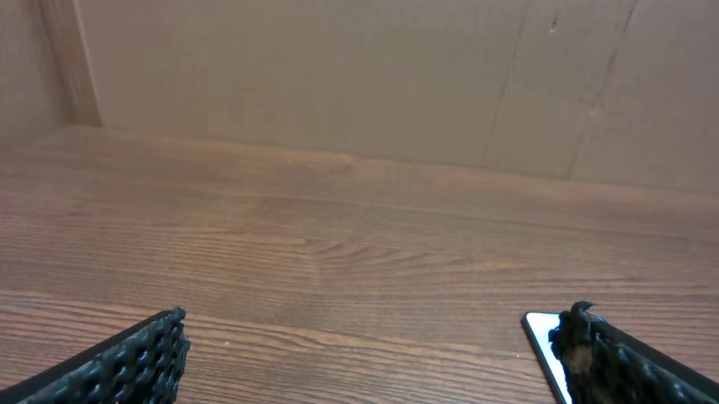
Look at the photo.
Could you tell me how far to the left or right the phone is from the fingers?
It's 15.6 cm right.

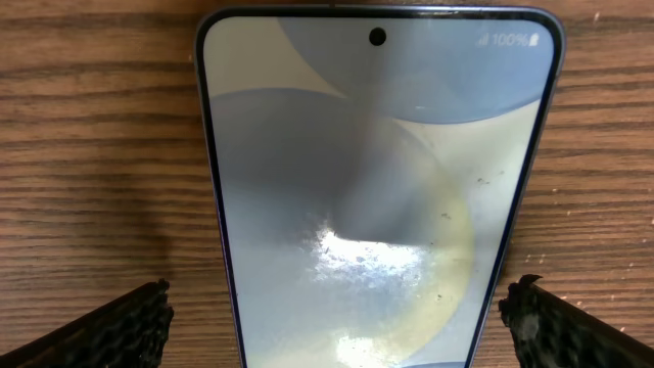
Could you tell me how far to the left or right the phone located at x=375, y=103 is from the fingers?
It's 1.2 cm right.

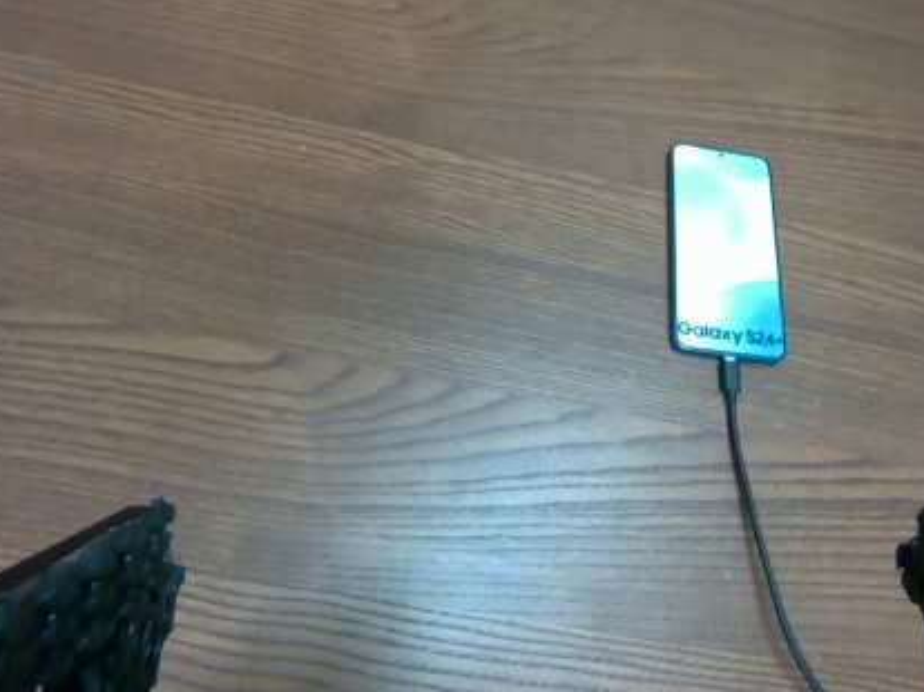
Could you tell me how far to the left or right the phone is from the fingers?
It's 13.3 cm right.

